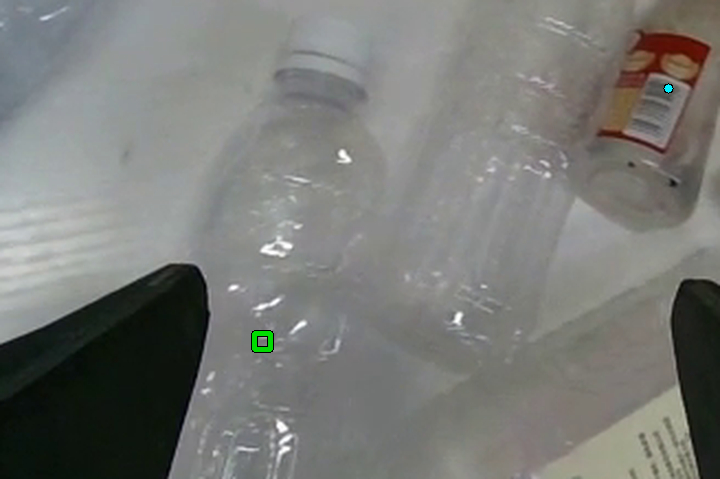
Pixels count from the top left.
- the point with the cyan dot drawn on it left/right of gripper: Right
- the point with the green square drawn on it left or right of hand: Left
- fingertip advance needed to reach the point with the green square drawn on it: 3 inches
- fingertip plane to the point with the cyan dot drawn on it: 7 inches
